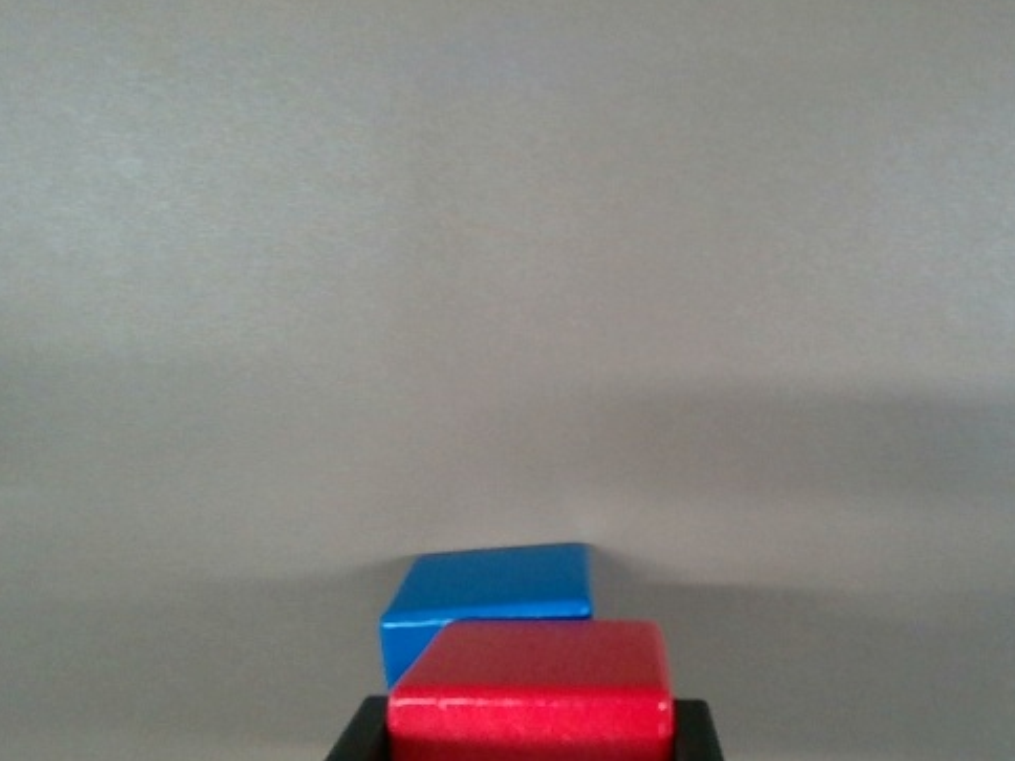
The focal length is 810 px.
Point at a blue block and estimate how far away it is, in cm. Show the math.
Position in the image: (493, 583)
Edges: (379, 631), (587, 558)
Span in pixels = √((587 - 379)² + (631 - 558)²) = 220 px
Physical span ≈ 5.9 cm
Distance from the camera = focal length · physical span / span in pixels = 810 · 5.9 / 220 = 21.7 cm
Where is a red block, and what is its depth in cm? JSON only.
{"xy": [531, 728], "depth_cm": 14.2}
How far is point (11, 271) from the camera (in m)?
0.217
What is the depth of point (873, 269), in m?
0.224
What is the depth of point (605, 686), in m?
0.145
